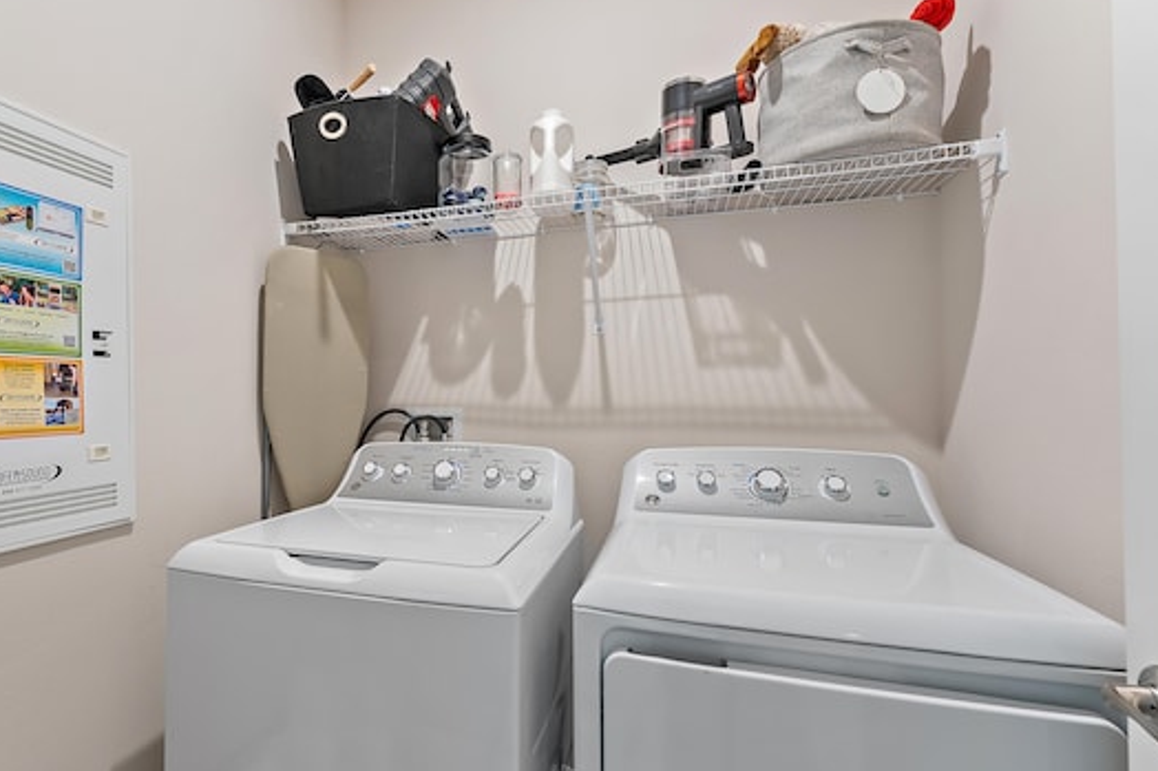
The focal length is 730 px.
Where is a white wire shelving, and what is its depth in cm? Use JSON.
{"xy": [668, 195], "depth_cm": 138.2}
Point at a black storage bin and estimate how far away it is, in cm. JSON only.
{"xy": [365, 157], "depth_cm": 147.3}
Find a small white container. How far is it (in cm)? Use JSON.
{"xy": [551, 153], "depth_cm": 150.6}
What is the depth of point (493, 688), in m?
0.94
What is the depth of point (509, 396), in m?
1.65
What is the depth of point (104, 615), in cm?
118.7
